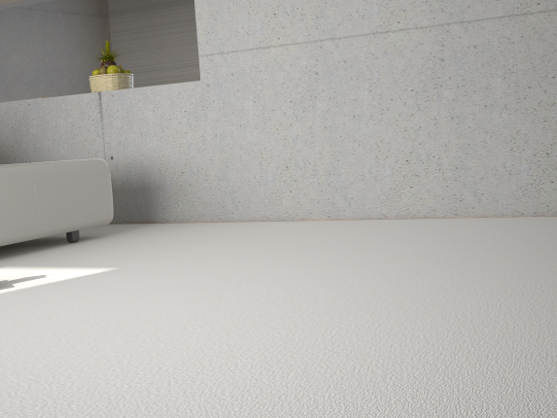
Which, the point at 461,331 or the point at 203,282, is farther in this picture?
the point at 203,282

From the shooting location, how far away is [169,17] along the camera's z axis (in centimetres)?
1117

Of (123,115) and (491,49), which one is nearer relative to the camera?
(491,49)

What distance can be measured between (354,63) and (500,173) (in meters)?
1.17

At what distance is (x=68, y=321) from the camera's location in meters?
3.20

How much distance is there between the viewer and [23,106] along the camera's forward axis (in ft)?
22.9

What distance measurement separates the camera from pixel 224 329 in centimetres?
286

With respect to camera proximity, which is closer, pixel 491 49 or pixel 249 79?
pixel 491 49

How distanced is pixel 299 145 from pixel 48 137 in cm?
228

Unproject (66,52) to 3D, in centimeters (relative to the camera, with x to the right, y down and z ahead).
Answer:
(-271, -201, 1099)

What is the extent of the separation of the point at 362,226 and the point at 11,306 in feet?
7.58

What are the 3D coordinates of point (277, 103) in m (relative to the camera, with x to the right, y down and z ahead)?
(-0.01, -0.71, 5.79)

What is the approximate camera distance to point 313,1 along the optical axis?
556 cm

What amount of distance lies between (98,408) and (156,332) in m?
0.75

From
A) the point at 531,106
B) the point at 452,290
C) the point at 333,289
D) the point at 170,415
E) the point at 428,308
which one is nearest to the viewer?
the point at 170,415

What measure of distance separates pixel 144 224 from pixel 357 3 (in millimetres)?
2311

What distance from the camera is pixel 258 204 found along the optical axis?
5.97 m

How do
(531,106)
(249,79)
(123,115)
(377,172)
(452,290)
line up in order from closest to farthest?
(452,290), (531,106), (377,172), (249,79), (123,115)

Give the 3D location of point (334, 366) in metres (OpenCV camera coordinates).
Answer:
(0.15, 0.41, 2.31)

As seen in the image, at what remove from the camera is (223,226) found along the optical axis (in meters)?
5.82

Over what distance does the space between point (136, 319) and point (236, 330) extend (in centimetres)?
48

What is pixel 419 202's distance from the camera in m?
5.37

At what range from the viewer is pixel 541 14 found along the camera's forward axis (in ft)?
15.8
